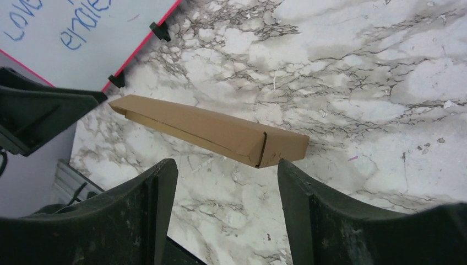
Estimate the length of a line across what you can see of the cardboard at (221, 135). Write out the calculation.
Real span ~ 24.4 cm
Opposite edges: (111, 107), (303, 157)
Apparent span = sqrt((303 - 111)**2 + (157 - 107)**2) = 198 px
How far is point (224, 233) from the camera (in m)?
0.370
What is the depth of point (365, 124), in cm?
27.6
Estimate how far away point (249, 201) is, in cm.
35.0
